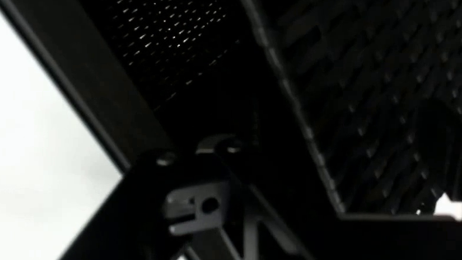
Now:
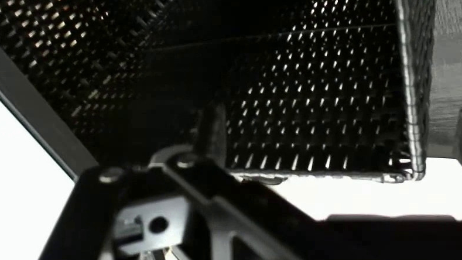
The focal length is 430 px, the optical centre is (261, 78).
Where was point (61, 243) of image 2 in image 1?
on the gripper
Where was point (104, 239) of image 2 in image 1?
on the gripper
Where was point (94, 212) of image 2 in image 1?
on the gripper
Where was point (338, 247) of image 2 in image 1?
on the gripper
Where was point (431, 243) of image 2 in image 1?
on the gripper
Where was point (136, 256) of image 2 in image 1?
on the gripper
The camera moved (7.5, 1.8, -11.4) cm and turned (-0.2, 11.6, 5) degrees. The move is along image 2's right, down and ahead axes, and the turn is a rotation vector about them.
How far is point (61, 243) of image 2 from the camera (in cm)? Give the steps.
Match in image 1: it moves with the camera, so can't triangulate
Estimated depth ≈ 8.5 cm
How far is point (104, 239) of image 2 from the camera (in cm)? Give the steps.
Match in image 1: it moves with the camera, so can't triangulate
Estimated depth ≈ 8.7 cm
